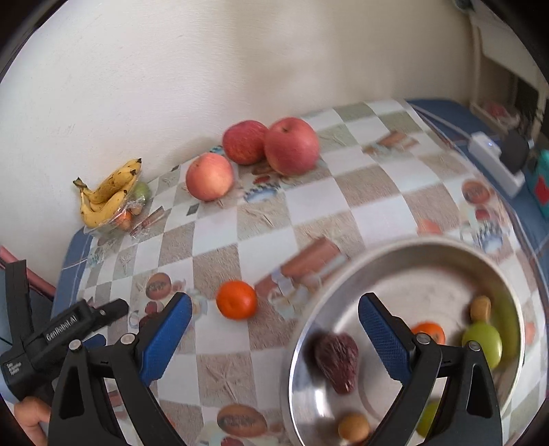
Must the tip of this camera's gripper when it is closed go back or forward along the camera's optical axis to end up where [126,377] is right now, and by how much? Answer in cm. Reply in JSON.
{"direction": "back", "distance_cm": 8.6}

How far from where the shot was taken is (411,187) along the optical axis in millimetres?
205

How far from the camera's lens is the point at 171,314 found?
0.08m

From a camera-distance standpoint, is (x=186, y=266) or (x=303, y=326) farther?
(x=186, y=266)

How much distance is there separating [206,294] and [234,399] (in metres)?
0.12

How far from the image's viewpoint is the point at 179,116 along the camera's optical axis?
0.33 m

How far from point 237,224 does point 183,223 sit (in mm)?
100

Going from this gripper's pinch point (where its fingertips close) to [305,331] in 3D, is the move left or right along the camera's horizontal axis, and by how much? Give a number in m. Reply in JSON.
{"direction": "right", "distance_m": 0.023}

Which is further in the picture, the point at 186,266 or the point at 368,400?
the point at 186,266

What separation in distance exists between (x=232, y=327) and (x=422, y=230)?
222mm

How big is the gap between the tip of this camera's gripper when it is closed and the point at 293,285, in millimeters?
76

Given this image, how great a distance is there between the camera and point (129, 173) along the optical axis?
0.30 metres

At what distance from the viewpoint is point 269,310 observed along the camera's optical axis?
0.648 ft

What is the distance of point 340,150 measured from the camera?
28.8 cm

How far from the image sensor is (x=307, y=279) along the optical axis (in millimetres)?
200

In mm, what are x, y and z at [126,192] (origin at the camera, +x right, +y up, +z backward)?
(-284, 83, -330)

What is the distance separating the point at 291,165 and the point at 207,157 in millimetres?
119

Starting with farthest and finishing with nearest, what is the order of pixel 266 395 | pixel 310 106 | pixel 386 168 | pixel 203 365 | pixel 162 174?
1. pixel 162 174
2. pixel 310 106
3. pixel 386 168
4. pixel 203 365
5. pixel 266 395

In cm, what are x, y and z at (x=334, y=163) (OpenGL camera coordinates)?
(8.4, 10.0, -27.3)

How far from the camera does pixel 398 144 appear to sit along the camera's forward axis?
260 millimetres

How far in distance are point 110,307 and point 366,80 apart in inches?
20.55

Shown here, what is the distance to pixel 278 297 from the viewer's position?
0.20 meters

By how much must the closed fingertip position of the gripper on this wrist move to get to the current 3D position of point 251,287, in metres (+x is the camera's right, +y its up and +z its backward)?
(-0.022, -0.013, -0.065)

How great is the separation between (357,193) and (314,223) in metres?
0.06

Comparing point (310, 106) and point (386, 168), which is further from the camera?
point (310, 106)

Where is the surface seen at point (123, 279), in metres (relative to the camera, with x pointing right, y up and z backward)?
(-0.254, -0.075, -0.285)

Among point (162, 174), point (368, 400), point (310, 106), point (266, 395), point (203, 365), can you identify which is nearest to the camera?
point (368, 400)
